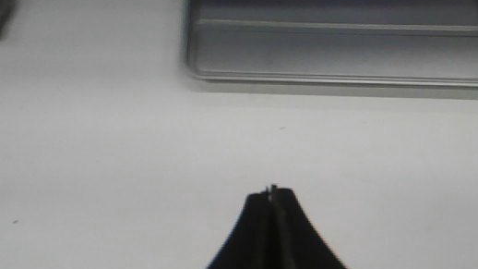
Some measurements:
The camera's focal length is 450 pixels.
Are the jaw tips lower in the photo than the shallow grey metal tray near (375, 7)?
yes
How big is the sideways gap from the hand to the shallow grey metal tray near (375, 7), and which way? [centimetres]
right 8 cm
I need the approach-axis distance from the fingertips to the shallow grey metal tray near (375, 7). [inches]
10 in
